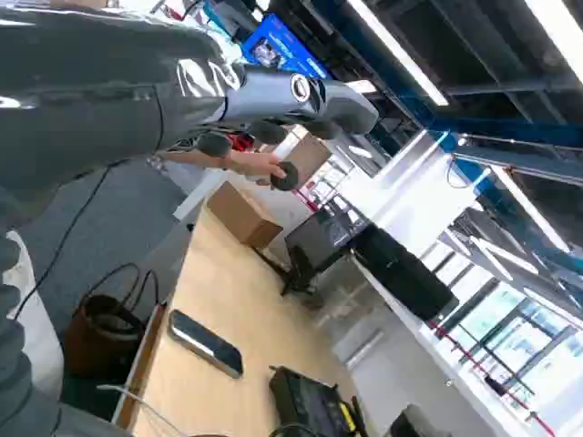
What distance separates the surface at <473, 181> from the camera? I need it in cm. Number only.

460

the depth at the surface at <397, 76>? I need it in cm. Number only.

463

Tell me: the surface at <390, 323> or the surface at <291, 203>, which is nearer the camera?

surface at <390, 323>

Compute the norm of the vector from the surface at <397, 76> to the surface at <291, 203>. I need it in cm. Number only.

368

